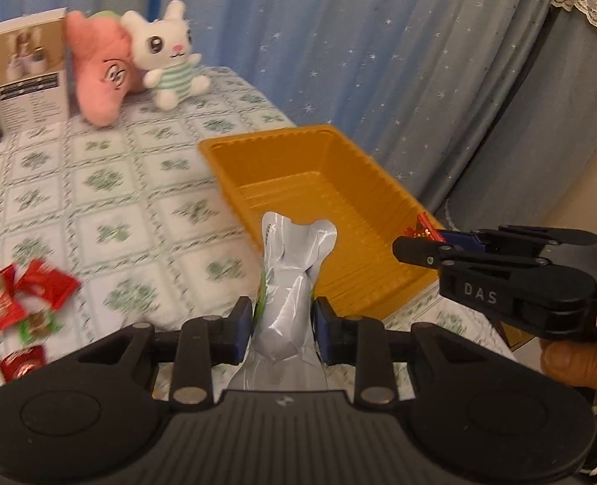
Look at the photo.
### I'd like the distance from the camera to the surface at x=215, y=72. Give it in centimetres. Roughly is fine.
64 cm from the camera.

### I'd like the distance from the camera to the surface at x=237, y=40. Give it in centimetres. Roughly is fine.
67 cm from the camera.

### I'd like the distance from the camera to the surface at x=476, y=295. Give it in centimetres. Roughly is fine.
14 cm from the camera.

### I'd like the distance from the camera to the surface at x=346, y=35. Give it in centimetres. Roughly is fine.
73 cm from the camera.

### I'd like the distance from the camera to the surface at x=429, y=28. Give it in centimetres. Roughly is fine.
78 cm from the camera.

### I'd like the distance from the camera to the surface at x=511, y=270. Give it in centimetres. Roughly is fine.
13 cm from the camera.

